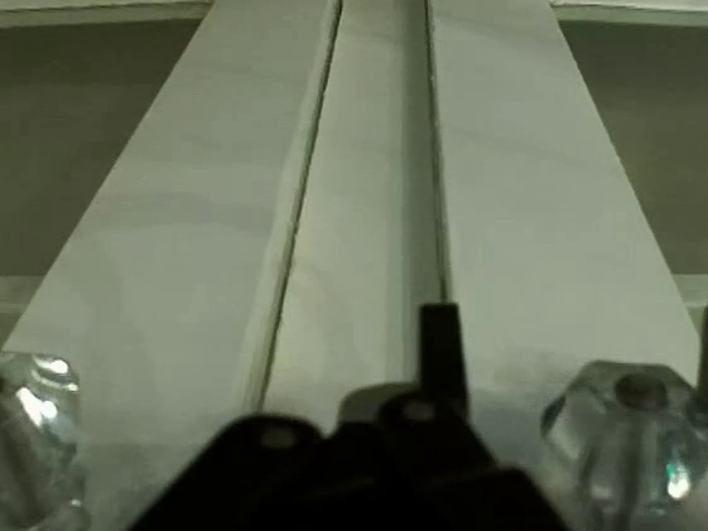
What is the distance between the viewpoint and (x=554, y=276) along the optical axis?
0.774ft

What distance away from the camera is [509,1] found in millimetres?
432

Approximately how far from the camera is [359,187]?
0.310 m

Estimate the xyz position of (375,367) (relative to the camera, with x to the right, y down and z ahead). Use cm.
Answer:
(0.6, 2.5, 23.1)

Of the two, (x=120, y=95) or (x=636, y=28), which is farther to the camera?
(x=120, y=95)

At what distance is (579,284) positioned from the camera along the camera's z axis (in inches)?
9.19

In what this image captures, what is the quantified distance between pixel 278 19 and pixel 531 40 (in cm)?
11.9

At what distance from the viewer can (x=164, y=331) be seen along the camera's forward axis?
0.230 metres

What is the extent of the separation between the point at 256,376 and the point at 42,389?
0.216ft

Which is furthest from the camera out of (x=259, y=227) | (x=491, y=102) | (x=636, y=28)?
(x=636, y=28)

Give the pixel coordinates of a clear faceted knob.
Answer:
[616,447]

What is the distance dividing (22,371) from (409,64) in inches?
10.93

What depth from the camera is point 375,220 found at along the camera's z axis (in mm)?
293

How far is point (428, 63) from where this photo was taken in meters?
0.399

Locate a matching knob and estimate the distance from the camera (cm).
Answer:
[0,452], 15.6 cm

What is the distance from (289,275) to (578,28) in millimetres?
283

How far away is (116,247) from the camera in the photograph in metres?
0.260

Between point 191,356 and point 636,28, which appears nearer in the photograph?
point 191,356

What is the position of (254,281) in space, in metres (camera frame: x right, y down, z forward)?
(-0.026, 0.004, 0.249)
